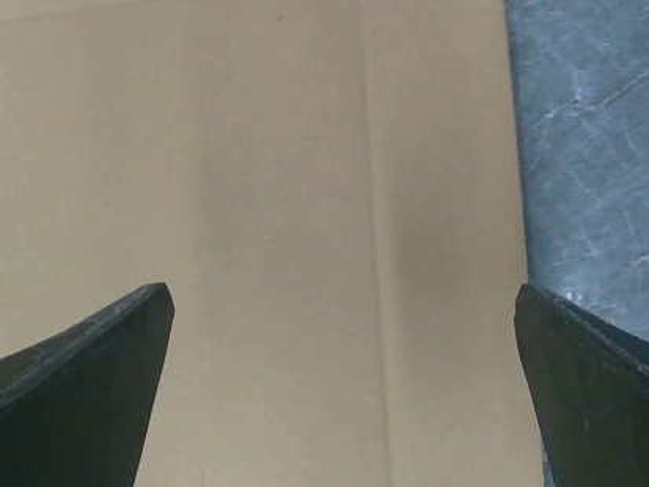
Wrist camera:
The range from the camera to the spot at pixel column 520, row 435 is 0.243 m.
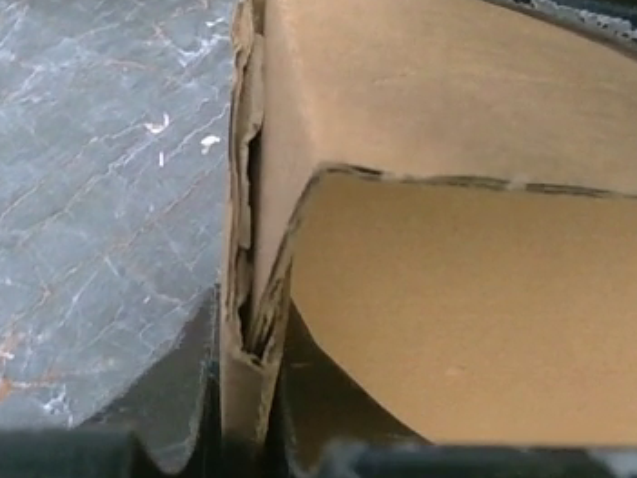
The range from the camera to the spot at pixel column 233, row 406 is 0.086 m.
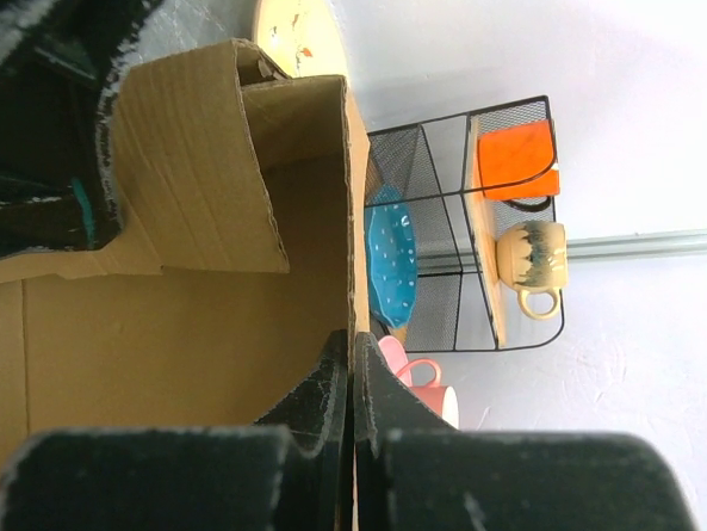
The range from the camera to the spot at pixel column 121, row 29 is 0.076 m.
